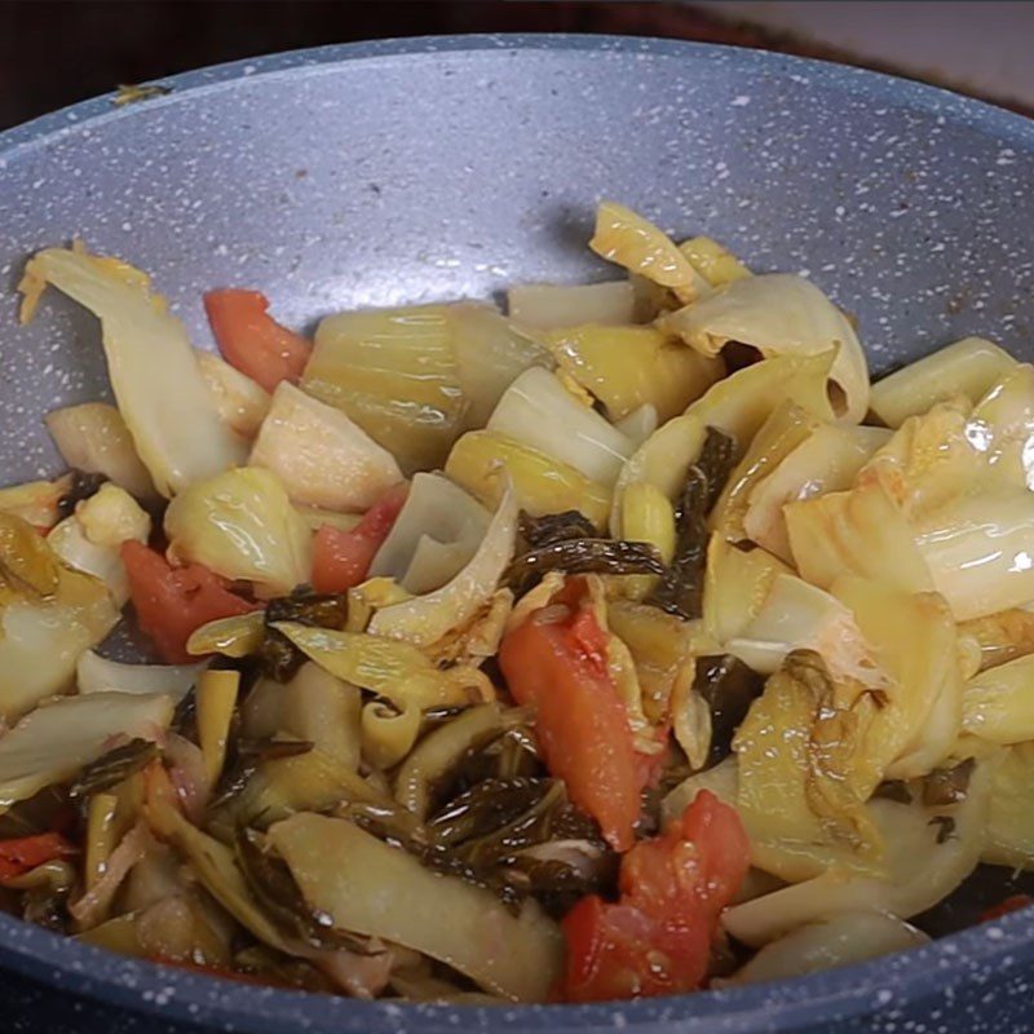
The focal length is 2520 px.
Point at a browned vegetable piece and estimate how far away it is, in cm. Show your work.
Position in the image: (694, 529)
Opposite edges: (674, 613), (719, 431)
Size in pixels = √((719 - 674)² + (613 - 431)²) = 187 px
Real size ≈ 4.4 cm
Depth = focal length × real size / size in pixels = 2520 × 4.4 / 187 = 59.3 cm
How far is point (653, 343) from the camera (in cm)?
63.6
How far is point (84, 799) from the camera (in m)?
0.525
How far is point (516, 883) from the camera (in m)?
0.510
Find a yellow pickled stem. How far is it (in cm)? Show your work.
Position in the image: (216, 717)
Opposite edges: (210, 785), (220, 671)
Size in pixels = √((220 - 210)² + (785 - 671)²) = 114 px
Real size ≈ 2.4 cm
Depth = focal length × real size / size in pixels = 2520 × 2.4 / 114 = 53.1 cm
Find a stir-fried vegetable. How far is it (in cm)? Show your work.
Position in the image: (577, 715)
Opposite edges: (535, 614), (628, 847)
Size in pixels = √((628 - 535)² + (847 - 614)²) = 251 px
Real size ≈ 5.3 cm
Depth = focal length × real size / size in pixels = 2520 × 5.3 / 251 = 53.2 cm
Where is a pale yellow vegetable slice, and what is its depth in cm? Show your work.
Position in the image: (419, 907)
Opposite edges: (269, 833), (559, 975)
Size in pixels = √((559 - 269)² + (975 - 833)²) = 323 px
Real size ≈ 6.2 cm
Depth = focal length × real size / size in pixels = 2520 × 6.2 / 323 = 48.4 cm
